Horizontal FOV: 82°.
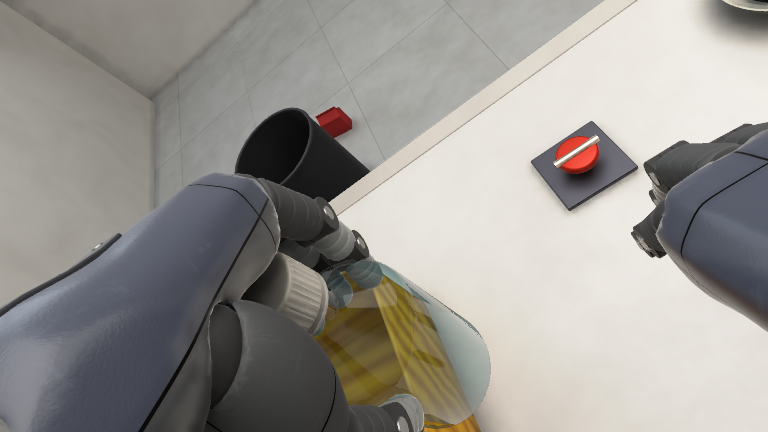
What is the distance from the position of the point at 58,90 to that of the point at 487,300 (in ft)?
10.031

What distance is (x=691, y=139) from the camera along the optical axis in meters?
0.533

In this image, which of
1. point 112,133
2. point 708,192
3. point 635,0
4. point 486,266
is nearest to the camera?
point 708,192

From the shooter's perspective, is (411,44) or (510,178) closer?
(510,178)

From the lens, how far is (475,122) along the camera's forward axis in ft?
2.358

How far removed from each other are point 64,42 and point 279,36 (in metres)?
1.535

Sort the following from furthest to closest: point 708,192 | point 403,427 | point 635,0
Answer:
point 635,0 → point 403,427 → point 708,192

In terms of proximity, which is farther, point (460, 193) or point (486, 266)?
point (460, 193)

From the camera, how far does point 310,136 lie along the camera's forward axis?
1.487 meters

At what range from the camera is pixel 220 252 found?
0.103m

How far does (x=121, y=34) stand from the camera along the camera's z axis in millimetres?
3118

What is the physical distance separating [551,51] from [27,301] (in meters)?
0.749

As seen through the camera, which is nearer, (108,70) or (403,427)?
(403,427)

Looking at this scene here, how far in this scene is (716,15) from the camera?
58.1 cm

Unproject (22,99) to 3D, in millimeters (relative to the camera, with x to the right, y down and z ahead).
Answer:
(-1939, -625, 2389)

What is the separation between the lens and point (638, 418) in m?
0.448

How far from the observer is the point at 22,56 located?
2.572 meters

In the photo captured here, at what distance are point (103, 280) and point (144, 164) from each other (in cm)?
324.2

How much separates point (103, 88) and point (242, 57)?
3.212ft

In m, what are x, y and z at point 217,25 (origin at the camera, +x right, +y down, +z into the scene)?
(-1.225, -1.401, 3.275)

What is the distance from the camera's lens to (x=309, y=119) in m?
1.531

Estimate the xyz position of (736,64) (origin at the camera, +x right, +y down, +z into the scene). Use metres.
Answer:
(0.429, -0.184, 0.541)

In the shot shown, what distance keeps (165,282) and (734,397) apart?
0.521 m
